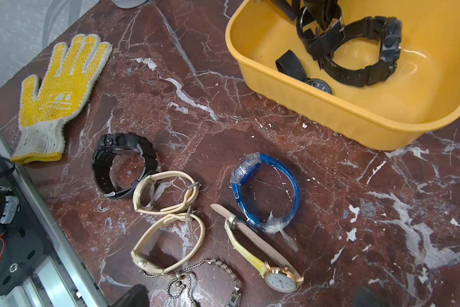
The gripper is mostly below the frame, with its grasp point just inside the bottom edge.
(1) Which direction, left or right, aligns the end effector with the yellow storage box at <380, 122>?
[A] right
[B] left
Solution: [A]
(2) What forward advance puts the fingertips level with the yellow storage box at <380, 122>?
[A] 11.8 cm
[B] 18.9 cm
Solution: [A]
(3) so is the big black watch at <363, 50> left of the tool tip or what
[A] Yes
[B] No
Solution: [B]
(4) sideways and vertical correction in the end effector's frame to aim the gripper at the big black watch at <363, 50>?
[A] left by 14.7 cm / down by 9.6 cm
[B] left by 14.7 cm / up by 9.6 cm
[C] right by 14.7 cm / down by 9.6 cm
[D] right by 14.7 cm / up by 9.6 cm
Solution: [D]
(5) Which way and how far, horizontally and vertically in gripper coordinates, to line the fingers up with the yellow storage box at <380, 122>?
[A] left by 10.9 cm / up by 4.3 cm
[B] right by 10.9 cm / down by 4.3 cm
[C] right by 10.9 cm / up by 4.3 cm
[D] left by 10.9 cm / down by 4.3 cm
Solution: [C]
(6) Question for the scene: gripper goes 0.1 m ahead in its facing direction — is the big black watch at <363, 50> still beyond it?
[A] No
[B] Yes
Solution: [B]
